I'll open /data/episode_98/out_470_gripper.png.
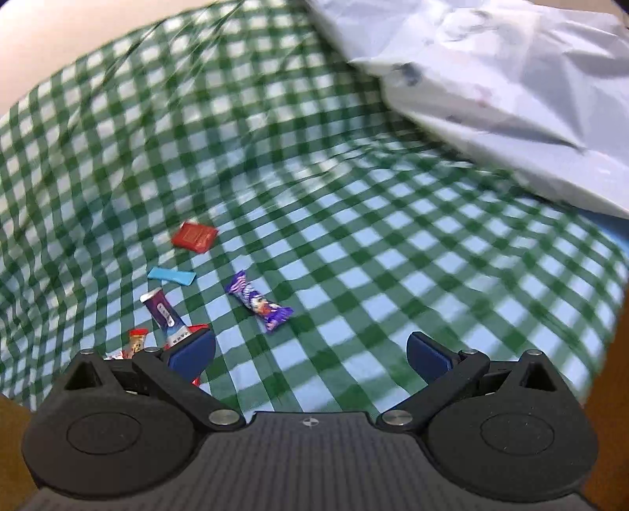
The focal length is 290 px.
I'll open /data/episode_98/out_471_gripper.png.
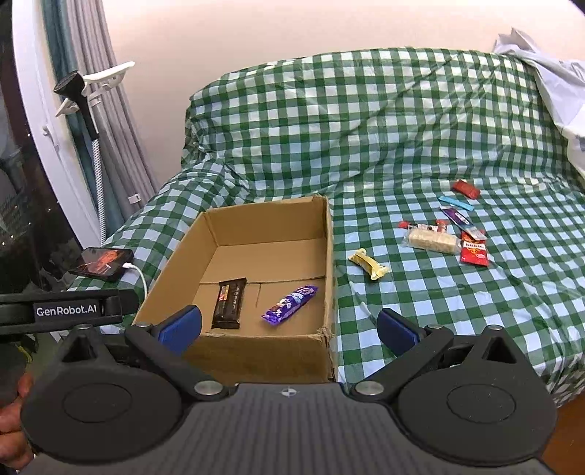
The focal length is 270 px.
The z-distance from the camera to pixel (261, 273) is 21.4 inches.
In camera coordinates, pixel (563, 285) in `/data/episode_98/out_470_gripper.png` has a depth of 11.0 inches.
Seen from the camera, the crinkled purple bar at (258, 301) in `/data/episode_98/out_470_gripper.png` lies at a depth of 13.5 inches.
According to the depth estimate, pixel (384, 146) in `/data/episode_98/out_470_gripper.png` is 23.4 inches from the camera.
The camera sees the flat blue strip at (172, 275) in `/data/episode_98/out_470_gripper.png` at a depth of 17.2 inches.
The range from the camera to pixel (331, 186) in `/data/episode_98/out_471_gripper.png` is 30.7 inches.
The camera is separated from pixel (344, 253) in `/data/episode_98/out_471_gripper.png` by 23.2 inches.
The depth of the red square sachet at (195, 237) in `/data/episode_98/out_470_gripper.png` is 19.2 inches.
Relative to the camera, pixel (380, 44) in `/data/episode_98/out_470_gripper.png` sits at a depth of 19.4 inches.
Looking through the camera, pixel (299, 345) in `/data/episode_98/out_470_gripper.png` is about 12.5 inches away.
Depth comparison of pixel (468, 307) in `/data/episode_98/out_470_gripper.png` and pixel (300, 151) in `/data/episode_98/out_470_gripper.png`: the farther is pixel (300, 151) in `/data/episode_98/out_470_gripper.png`.
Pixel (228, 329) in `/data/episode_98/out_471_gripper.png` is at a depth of 17.2 inches.
